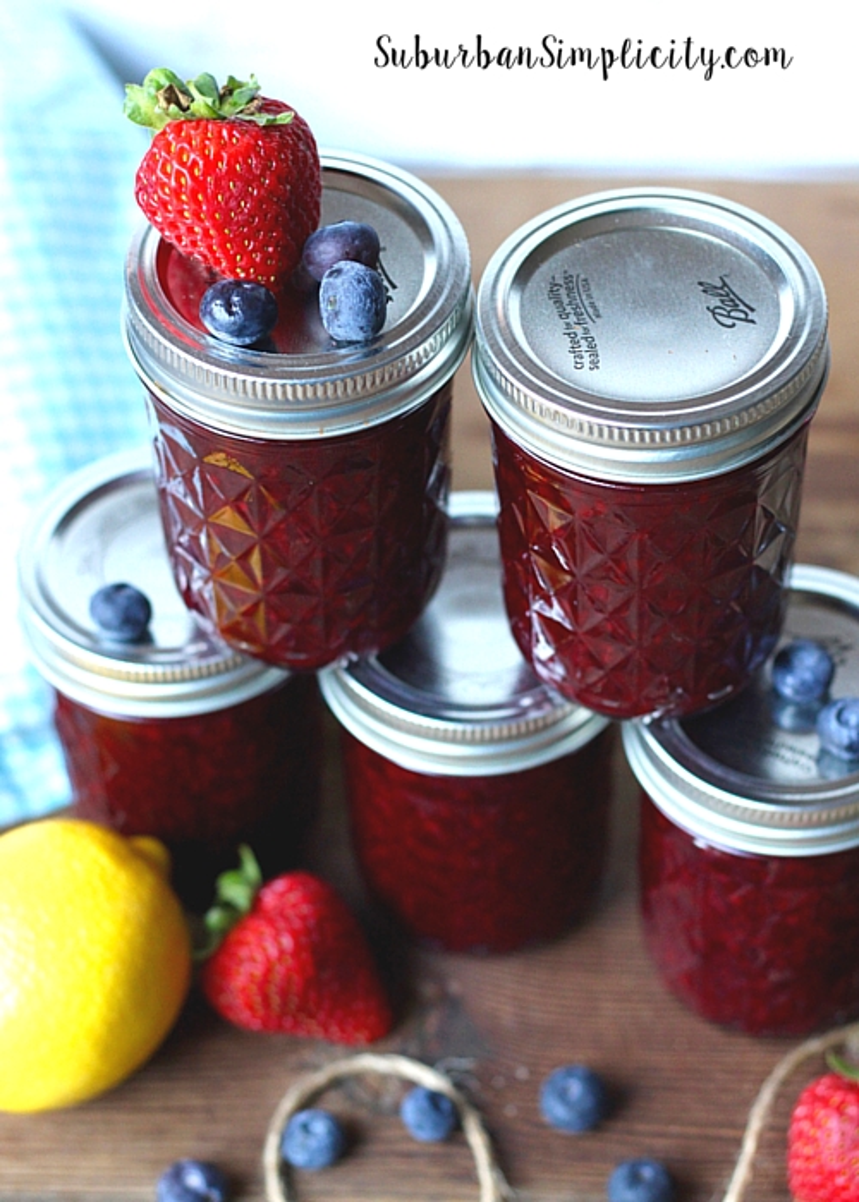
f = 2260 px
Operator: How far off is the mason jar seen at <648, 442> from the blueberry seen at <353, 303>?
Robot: Looks like 6.7 centimeters.
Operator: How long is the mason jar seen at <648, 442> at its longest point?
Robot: 11.1 centimeters, roughly.
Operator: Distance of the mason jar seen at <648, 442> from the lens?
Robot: Close to 45.3 centimeters.
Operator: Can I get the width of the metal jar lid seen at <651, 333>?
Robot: 7.3 centimeters, roughly.
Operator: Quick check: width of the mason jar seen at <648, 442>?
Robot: I'd estimate 6.5 centimeters.
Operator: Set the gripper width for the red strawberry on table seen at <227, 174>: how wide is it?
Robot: About 3.7 centimeters.
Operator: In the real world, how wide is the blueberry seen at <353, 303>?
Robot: That'd be about 1.3 centimeters.
